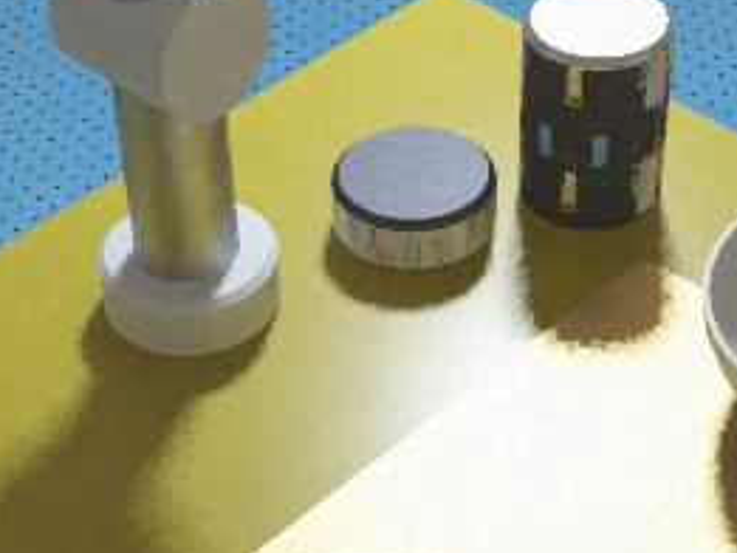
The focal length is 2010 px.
Operator: what depth is the can at pixel (413, 198) at
A: 165.4 cm
B: 102.3 cm
Robot: B
Operator: How far is the surface at (388, 246) from me, looking through this camera?
A: 180.7 cm
B: 320.1 cm
C: 102.0 cm
Robot: C
Operator: Where along the depth axis is the surface at (52, 148), counting from the camera?
A: 387.8 cm
B: 257.5 cm
Robot: B
Operator: I need to know which of the surface at (317, 35) and the surface at (650, 181) is farther from the camera.
A: the surface at (317, 35)
B: the surface at (650, 181)
Robot: A
Operator: what depth is the surface at (235, 325) at
A: 98.3 cm
B: 46.1 cm
Robot: A
Operator: How distant is the can at pixel (413, 198) from the surface at (52, 148)?
A: 161.5 cm
B: 91.5 cm
C: 51.9 cm
D: 29.4 cm
Robot: A
Operator: Need depth of the surface at (292, 204) from the camera.
A: 59.2 cm
B: 107.8 cm
Robot: B
